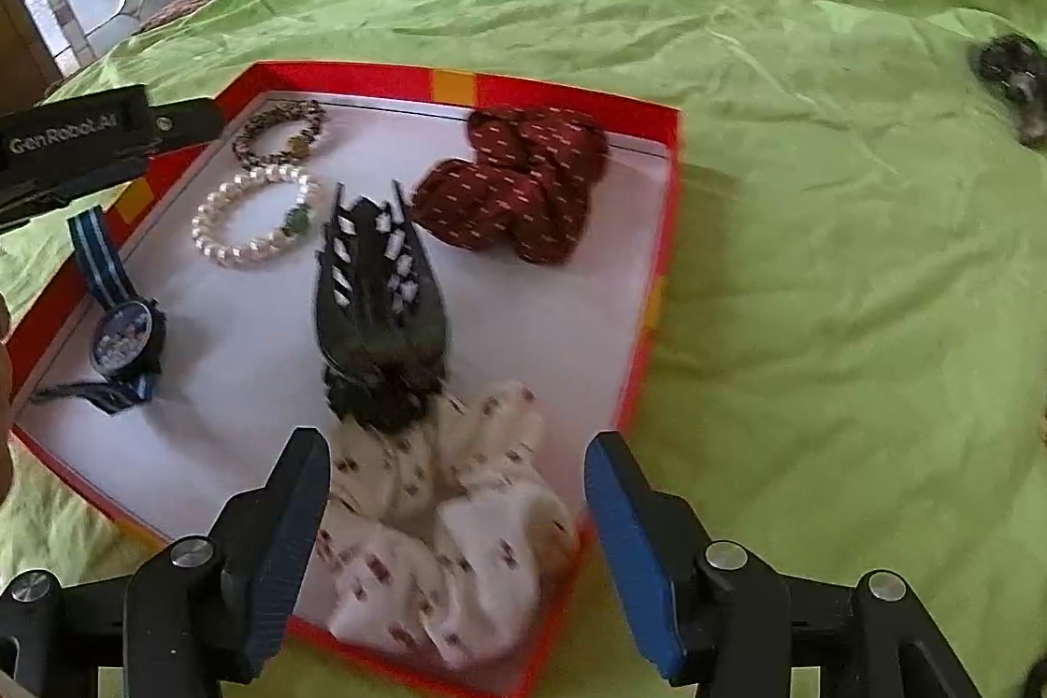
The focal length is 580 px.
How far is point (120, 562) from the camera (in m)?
0.169
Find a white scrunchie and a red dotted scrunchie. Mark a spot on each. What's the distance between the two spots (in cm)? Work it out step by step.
White scrunchie: at (463, 590), depth ~ 13.1 cm
Red dotted scrunchie: at (540, 160), depth ~ 24.3 cm
Gap across the image ~ 13.7 cm
Depth gap = 24.3 - 13.1 = 11.2 cm
Straight-line distance = sqrt(gap across the image**2 + depth gap**2) = sqrt(13.7**2 + 11.2**2) = 17.7 cm
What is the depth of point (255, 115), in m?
0.337
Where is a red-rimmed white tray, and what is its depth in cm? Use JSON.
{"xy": [571, 328], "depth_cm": 21.8}
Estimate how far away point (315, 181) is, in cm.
28.3
